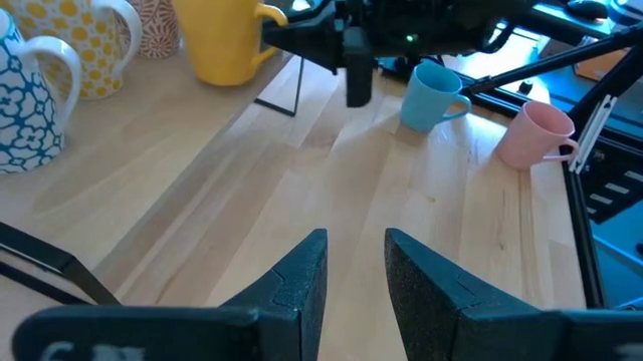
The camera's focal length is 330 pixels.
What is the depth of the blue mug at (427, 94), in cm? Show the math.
Real size: about 11.0 cm
Edge pixels: (415, 67), (440, 122)
Size in pixels = sqrt((440 - 415)^2 + (122 - 67)^2) = 60 px
Distance from the camera = focal length * real size / size in pixels = 330 * 11.0 / 60 = 60.5 cm
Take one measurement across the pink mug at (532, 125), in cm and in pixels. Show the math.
Real size: about 10.9 cm
Edge pixels: (528, 103), (540, 162)
Size in pixels = sqrt((540 - 528)^2 + (162 - 103)^2) = 60 px
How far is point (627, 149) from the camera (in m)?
0.671
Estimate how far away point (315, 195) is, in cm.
49.1
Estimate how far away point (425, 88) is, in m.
0.552
